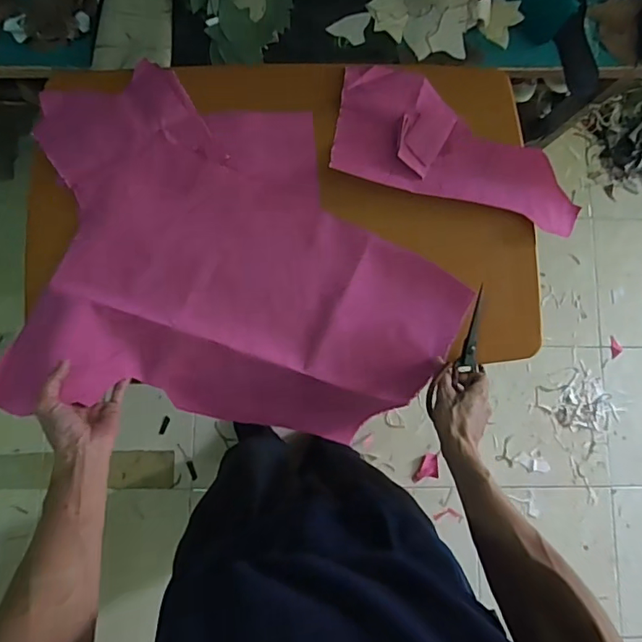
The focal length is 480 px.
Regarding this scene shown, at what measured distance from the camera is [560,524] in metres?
1.464

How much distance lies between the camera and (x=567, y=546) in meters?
1.460

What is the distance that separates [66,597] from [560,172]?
1669 millimetres

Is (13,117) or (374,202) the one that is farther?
(13,117)

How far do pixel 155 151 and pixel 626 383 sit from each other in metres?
1.503

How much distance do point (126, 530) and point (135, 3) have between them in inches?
48.51

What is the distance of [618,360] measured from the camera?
151.3 centimetres

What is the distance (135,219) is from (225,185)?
0.452 ft

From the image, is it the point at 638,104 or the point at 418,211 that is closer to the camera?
the point at 418,211

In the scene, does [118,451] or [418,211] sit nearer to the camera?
[418,211]

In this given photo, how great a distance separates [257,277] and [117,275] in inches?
7.65

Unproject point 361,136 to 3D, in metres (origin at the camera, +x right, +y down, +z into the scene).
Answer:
(0.062, -0.284, 0.722)

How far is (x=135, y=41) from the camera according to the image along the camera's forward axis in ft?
2.540

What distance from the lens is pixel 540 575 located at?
452 mm

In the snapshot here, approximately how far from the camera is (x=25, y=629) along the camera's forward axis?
1.227 feet

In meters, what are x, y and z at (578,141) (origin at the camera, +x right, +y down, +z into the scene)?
(0.846, -0.593, 1.557)

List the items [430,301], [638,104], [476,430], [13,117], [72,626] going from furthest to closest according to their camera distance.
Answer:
[638,104] > [13,117] > [430,301] > [476,430] > [72,626]

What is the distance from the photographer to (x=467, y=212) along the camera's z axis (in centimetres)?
71.7

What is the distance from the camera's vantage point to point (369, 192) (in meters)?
0.727

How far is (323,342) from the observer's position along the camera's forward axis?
2.288ft

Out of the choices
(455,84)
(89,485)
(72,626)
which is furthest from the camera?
(455,84)

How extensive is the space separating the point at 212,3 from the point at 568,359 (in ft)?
4.442

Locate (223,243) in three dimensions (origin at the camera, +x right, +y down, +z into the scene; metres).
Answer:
(-0.140, -0.114, 0.688)
